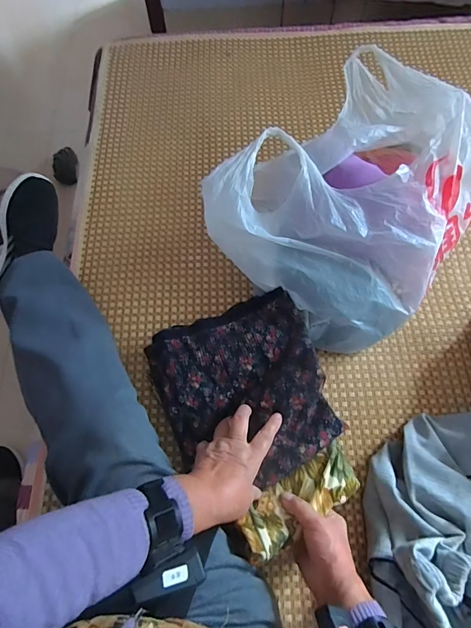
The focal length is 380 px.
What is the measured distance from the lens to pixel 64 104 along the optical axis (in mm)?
1502

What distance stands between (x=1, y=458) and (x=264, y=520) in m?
0.854

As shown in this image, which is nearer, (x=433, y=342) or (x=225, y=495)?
(x=225, y=495)

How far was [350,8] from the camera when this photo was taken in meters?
1.540

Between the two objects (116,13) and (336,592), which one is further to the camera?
(116,13)

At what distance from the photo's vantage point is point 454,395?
595 mm

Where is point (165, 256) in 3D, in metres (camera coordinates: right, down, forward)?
(-0.131, -0.107, 0.701)

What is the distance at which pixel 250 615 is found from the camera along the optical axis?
416mm

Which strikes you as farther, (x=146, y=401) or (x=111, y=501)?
(x=146, y=401)

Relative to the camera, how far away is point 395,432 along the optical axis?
1.890 ft

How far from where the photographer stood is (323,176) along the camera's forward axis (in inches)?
22.78

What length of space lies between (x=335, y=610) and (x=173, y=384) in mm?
330

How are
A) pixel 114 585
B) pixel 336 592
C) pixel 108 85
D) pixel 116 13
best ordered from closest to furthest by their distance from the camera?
pixel 114 585
pixel 336 592
pixel 108 85
pixel 116 13

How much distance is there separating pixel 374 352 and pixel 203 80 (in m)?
0.731

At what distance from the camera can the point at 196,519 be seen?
39.2 centimetres

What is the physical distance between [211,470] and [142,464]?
0.081m

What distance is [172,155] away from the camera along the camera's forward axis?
0.800 meters

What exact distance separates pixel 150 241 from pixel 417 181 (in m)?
0.461

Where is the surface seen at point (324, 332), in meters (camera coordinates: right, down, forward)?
(0.140, 0.029, 0.595)

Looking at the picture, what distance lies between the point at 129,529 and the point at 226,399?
24.4 centimetres

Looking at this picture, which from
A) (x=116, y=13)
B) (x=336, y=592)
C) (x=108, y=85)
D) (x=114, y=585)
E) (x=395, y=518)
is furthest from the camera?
(x=116, y=13)

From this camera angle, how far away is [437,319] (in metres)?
0.646

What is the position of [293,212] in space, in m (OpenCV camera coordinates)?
(0.088, -0.156, 0.578)
